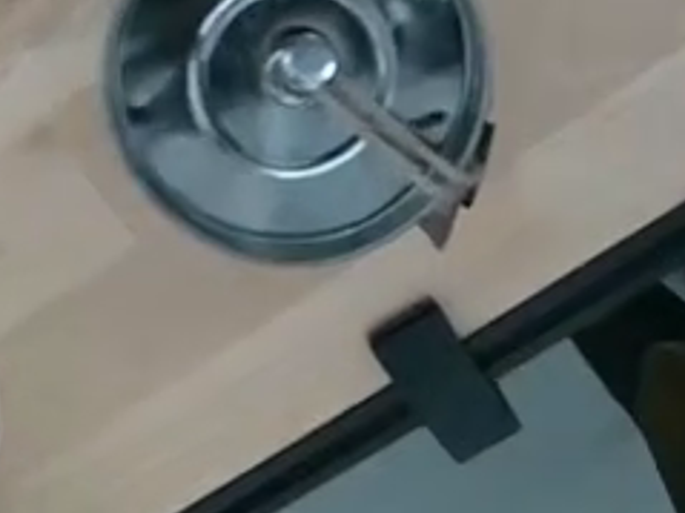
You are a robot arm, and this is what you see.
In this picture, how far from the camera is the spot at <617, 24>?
10.8 inches
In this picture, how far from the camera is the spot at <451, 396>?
12.3 inches
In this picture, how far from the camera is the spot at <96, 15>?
9.9 inches
